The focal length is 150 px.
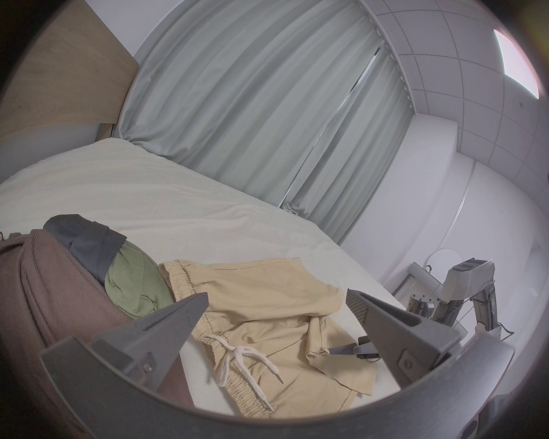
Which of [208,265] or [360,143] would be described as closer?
[208,265]

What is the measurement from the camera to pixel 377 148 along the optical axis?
60.83 inches

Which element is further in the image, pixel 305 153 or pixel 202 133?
pixel 305 153

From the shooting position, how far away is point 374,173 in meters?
1.765

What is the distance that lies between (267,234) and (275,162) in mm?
758

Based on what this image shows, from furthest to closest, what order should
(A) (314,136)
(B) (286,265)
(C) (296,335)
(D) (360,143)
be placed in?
(D) (360,143), (A) (314,136), (B) (286,265), (C) (296,335)

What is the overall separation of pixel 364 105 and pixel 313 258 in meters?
1.620

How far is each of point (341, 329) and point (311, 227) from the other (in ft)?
3.662

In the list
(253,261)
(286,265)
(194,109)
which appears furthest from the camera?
(194,109)

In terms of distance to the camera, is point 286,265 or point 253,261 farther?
point 286,265

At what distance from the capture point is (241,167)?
108.9 centimetres

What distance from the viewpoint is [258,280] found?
354 mm

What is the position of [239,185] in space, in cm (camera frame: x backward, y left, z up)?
(-115.9, 27.9, 28.0)

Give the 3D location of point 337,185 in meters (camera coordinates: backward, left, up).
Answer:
(-1.607, -0.730, 0.391)

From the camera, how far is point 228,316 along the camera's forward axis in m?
0.192

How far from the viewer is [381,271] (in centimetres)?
177.8

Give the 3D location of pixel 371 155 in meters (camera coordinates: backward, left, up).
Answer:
(-1.565, -1.226, 0.802)

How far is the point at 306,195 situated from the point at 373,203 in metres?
1.250

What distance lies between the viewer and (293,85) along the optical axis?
874 mm

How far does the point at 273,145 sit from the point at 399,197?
1.915 m

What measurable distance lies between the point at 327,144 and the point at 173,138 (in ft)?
4.097

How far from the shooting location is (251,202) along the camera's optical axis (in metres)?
1.010

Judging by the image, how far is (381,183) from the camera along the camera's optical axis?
1.912 metres
